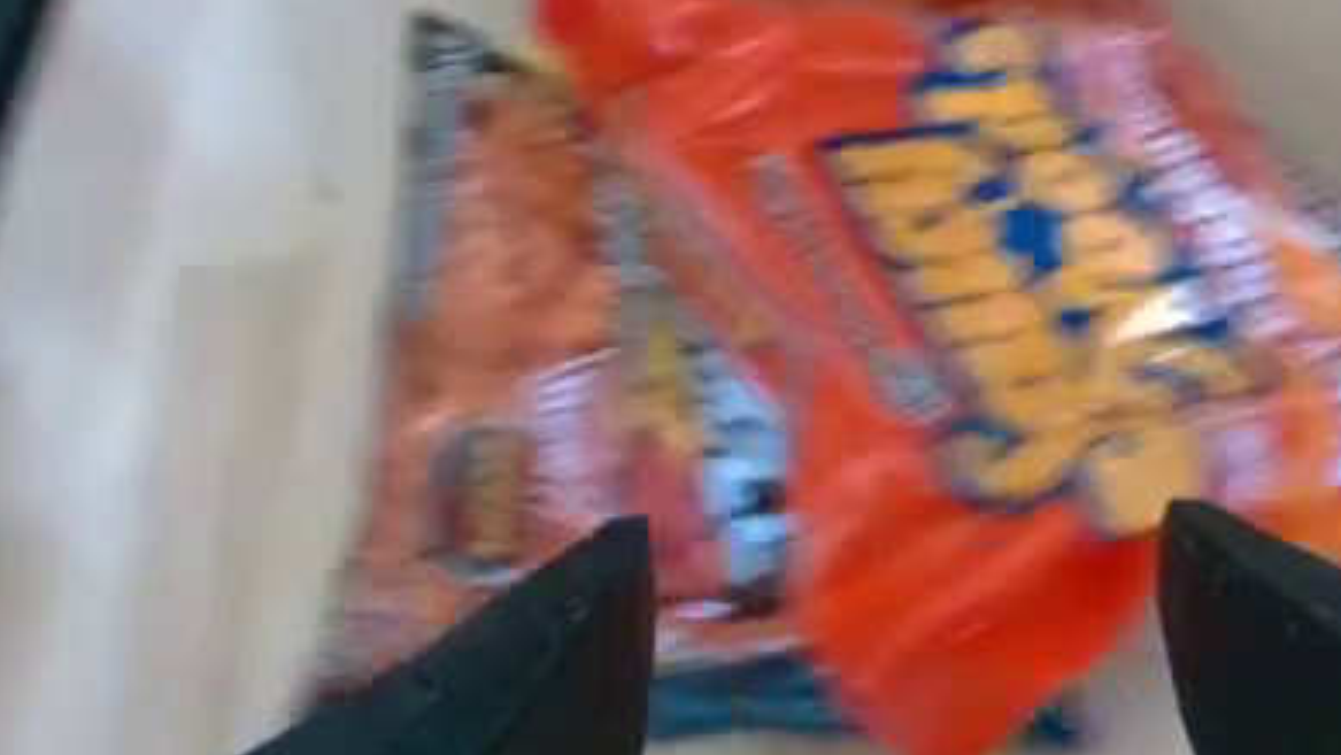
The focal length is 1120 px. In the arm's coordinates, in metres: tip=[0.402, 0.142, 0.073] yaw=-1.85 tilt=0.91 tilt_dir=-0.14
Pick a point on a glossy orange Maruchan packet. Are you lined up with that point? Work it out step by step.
Glossy orange Maruchan packet: at (966, 167)
Going straight down, the gripper lands at: (920, 699)
Gap right in the image ≈ 0.013 m
Gap up in the image ≈ 0.079 m
Image right, in the arm's axes = (cos(yaw), sin(yaw)) = (cos(-1.85), sin(-1.85)) = (-0.276, -0.961)
Image up, in the arm's axes = (-sin(yaw), cos(yaw)) = (0.961, -0.276)
Move = gap right × image right + gap up × image up = 0.013 × (-0.276, -0.961) + 0.079 × (0.961, -0.276) = (0.072, -0.034) m
New position = tip + move = (0.402, 0.142) + (0.072, -0.034) = (0.474, 0.108) m
Distance to move = √(0.072² + (-0.034)²) = 0.080 m
Lined up (within 0.02 m)? 0.080 ≥ 0.02, so no
